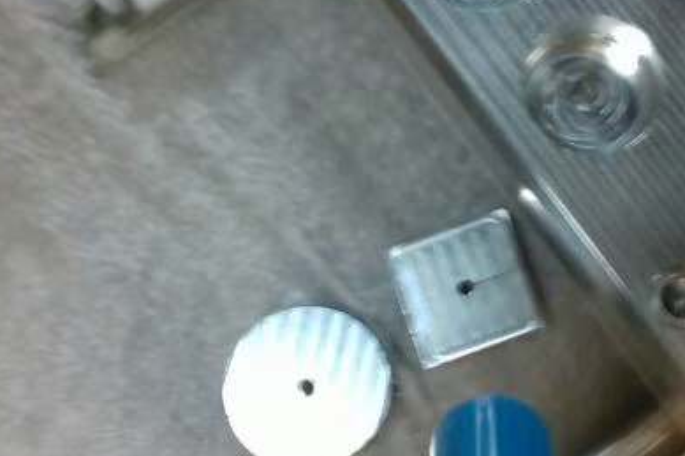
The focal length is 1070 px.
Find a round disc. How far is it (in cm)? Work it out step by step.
Position in the image: (305, 391)
Edge pixels: (224, 388), (390, 388)
Apparent span = 390 - 224 = 166 px
Actual span: about 5.0 cm
Distance from the camera = focal length * actual span / apparent span = 1070 * 5.0 / 166 = 32.2 cm
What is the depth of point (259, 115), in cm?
36.2
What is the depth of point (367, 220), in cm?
36.0
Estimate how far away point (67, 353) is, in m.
0.35
